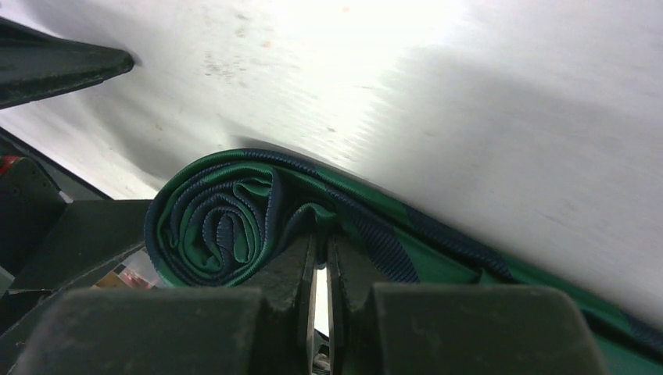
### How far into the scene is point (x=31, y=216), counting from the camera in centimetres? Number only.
18.4

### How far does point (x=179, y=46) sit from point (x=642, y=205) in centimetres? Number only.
13.8

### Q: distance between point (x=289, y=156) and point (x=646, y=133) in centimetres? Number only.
9.8

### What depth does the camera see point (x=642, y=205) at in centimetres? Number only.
7.4

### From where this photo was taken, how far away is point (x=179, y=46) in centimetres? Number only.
11.6

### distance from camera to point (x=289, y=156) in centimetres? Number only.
12.7

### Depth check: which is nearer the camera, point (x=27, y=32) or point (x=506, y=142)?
point (x=506, y=142)

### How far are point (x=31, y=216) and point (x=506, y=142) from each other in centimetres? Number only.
23.2

